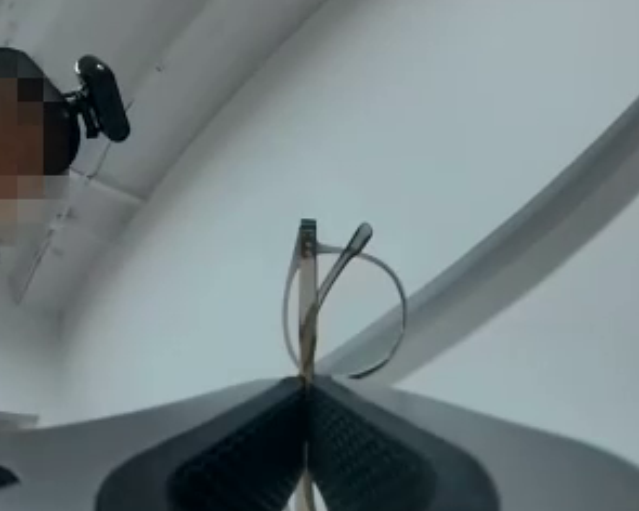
depth at the point at x=161, y=148: 1.97 meters
3D distance between the point at x=425, y=109 and the point at x=434, y=105: 0.03 meters
depth diff the point at x=98, y=297 - the point at x=425, y=109: 1.16 meters
sensor-to-point at x=161, y=18 distance: 1.54 meters
the point at x=514, y=200-the point at x=434, y=105 closer to camera: the point at x=514, y=200
the point at x=254, y=126 depth from viewpoint: 1.64 meters
spatial distance the point at x=161, y=18 to the point at x=514, y=200: 2.08 meters
